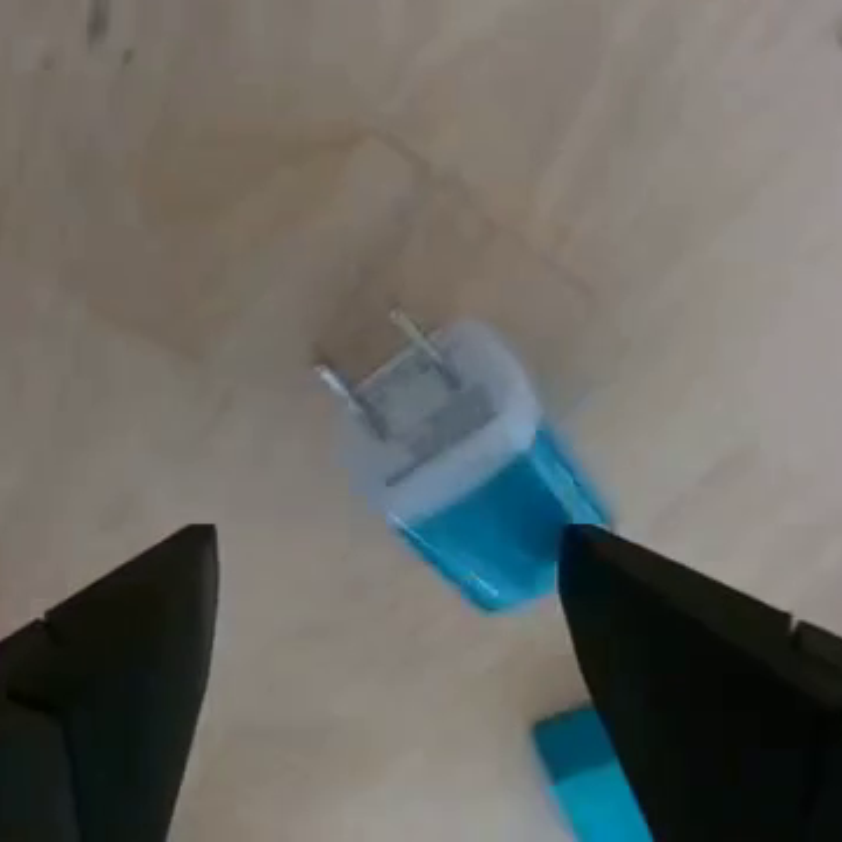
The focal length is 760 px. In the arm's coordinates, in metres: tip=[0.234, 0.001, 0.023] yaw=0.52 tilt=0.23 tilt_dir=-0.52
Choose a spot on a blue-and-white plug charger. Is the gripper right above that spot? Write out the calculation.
Blue-and-white plug charger: pixel (464, 468)
Where the gripper would land: (361, 451)
Gap right in the image ~ 0.008 m
Gap up in the image ~ 0.015 m, after correcting for the viewing angle (in raw pixels, the point is below the landing spot)
Image right, in the arm's axes = (cos(yaw), sin(yaw)) = (cos(0.52), sin(0.52)) = (0.868, 0.497)
Image up, in the arm's axes = (-sin(yaw), cos(yaw)) = (-0.497, 0.868)
Move = gap right * image right + gap up * image up = 0.008 * (0.868, 0.497) + 0.015 * (-0.497, 0.868) = (-0.001, 0.017) m
New position = tip + move = (0.234, 0.001) + (-0.001, 0.017) = (0.233, 0.018) m
Length of the move = sqrt((-0.001)**2 + 0.017**2) = 0.017 m
Lined up (within 0.02 m)? 0.017 < 0.02, so yes
